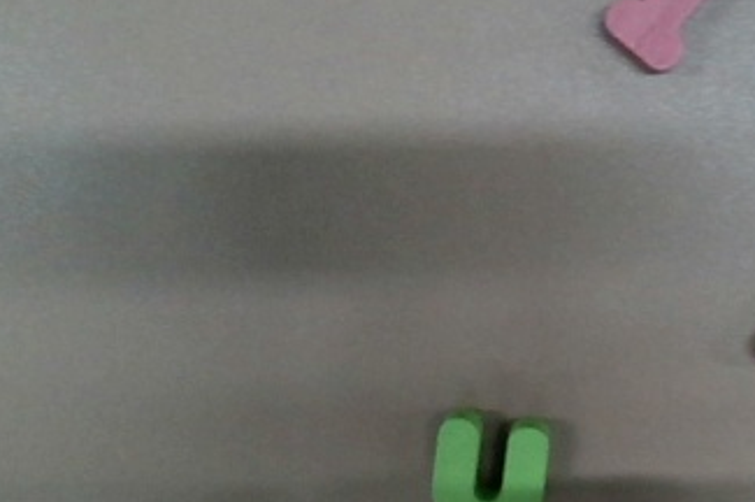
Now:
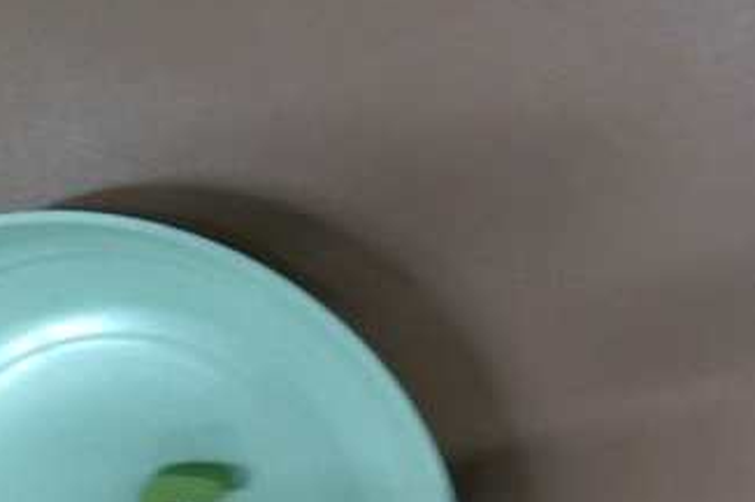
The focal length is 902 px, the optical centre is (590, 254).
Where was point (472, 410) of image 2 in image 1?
out of view
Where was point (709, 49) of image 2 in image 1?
out of view
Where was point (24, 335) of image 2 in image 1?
out of view
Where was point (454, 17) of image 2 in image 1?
out of view
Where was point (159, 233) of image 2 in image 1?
out of view
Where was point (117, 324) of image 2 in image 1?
out of view
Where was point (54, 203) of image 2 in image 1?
out of view
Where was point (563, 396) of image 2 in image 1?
out of view
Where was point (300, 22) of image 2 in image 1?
out of view
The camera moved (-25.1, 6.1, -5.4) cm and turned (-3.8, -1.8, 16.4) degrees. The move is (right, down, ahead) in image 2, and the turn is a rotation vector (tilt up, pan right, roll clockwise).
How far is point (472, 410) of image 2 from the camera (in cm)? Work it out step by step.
Match in image 1: out of view, so can't triangulate
Estimated depth ~ 26.0 cm
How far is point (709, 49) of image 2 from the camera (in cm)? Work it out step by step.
Match in image 1: out of view, so can't triangulate
Estimated depth ~ 24.2 cm
